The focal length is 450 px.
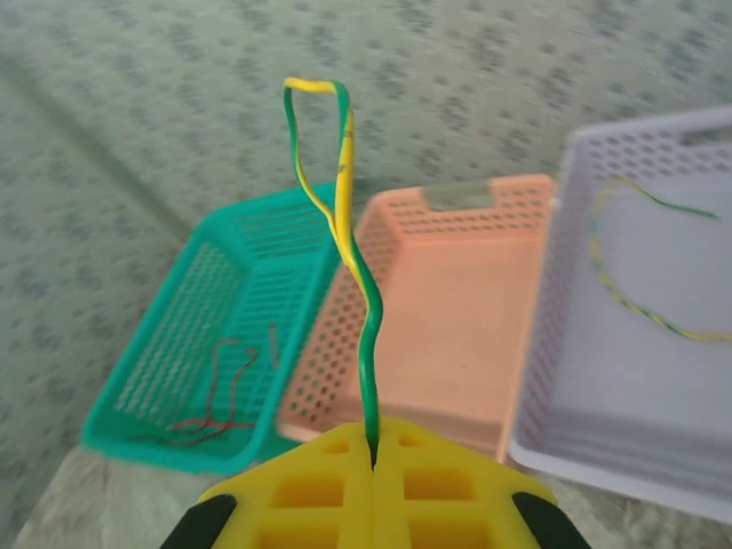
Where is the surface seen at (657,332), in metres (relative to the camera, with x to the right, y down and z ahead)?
(0.246, 0.049, 0.375)

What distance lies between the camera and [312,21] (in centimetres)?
49.3

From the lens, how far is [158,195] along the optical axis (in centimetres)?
84.4

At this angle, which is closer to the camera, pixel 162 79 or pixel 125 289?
pixel 162 79

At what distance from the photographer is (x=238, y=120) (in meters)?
0.640

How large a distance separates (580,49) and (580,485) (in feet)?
1.332

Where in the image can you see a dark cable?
(212, 423)

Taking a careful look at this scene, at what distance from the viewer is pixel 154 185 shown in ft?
2.708

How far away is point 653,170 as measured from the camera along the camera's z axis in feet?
1.463

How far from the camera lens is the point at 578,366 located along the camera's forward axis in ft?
1.273

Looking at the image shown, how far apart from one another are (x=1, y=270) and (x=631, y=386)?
2.655 ft

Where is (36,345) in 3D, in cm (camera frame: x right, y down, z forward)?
(-51.0, 10.9, 67.9)

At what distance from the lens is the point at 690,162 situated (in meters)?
0.426

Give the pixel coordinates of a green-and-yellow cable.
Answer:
(348, 246)

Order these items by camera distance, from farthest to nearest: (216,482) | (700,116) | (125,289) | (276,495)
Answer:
(125,289) → (216,482) → (700,116) → (276,495)

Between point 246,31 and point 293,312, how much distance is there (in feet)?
1.147

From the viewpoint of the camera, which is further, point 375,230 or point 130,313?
point 130,313

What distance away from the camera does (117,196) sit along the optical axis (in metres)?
0.805

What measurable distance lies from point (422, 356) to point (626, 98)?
1.149 feet

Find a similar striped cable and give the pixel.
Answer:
[629, 304]
